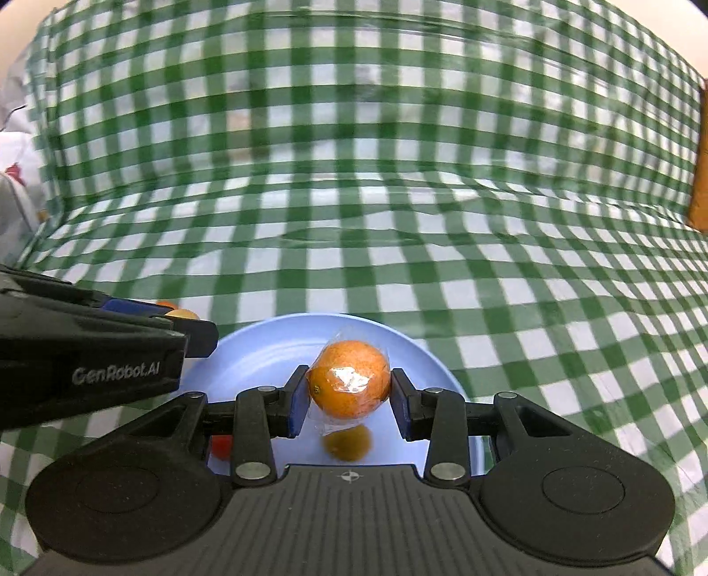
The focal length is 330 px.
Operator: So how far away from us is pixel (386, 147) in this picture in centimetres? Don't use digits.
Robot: Forty-five centimetres
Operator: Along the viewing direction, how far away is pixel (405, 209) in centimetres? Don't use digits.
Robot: Thirty-eight centimetres
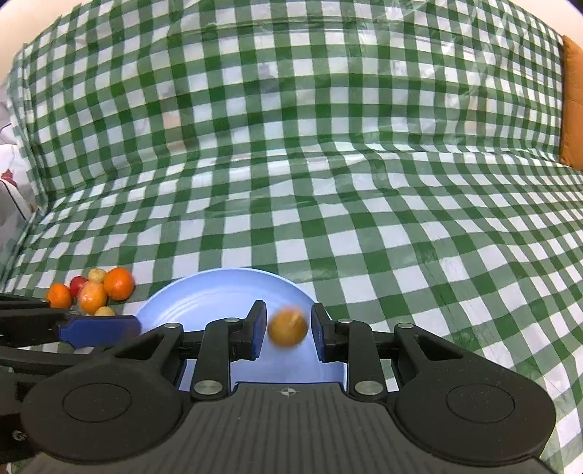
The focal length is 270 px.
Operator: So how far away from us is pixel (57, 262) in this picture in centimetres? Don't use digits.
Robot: Thirty centimetres
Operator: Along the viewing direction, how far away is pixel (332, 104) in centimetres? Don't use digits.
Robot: Forty-four centimetres
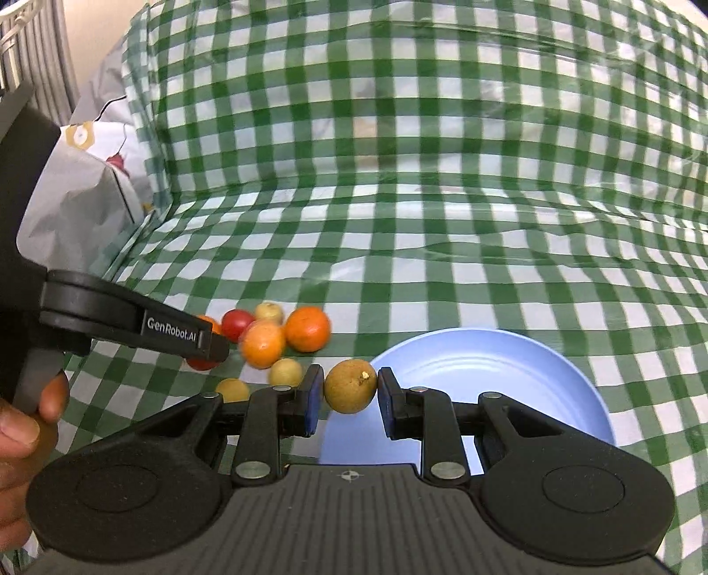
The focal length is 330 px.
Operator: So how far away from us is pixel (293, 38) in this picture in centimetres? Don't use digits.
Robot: Thirty-six centimetres
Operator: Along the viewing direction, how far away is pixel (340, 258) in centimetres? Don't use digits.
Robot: Thirty-five centimetres
